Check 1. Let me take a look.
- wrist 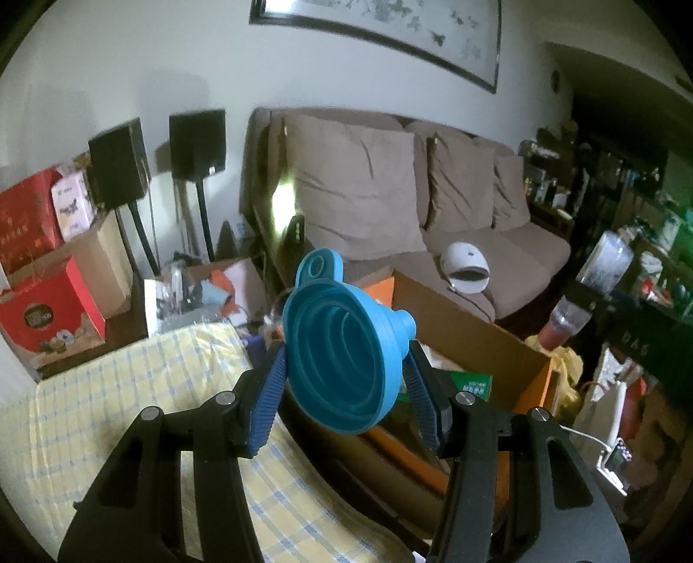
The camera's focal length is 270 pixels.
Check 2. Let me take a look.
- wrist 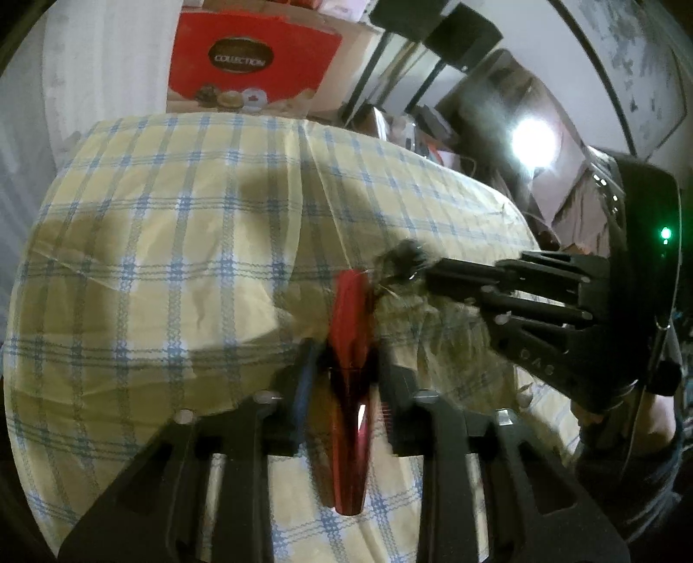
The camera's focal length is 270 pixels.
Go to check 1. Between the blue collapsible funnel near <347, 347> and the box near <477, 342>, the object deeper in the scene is the box.
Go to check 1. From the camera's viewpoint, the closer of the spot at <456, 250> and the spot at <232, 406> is the spot at <232, 406>.
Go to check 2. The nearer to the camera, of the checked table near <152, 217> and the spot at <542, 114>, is the checked table near <152, 217>.
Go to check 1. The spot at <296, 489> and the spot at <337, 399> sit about 0.192 m from each other.
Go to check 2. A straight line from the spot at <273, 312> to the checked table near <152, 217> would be 0.093 m long.
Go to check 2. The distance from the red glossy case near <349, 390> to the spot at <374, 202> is 0.151 m.
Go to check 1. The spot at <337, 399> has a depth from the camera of 0.110 m.
